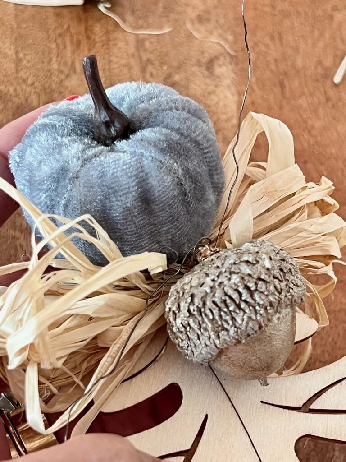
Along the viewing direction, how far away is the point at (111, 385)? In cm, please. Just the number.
21.5

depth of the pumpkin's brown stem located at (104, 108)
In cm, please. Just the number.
20.9

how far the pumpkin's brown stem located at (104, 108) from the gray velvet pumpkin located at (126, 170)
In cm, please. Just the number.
2.4

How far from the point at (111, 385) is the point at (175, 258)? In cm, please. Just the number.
4.7

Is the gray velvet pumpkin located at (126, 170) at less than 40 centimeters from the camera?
yes

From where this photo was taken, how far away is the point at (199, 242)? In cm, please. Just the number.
21.9

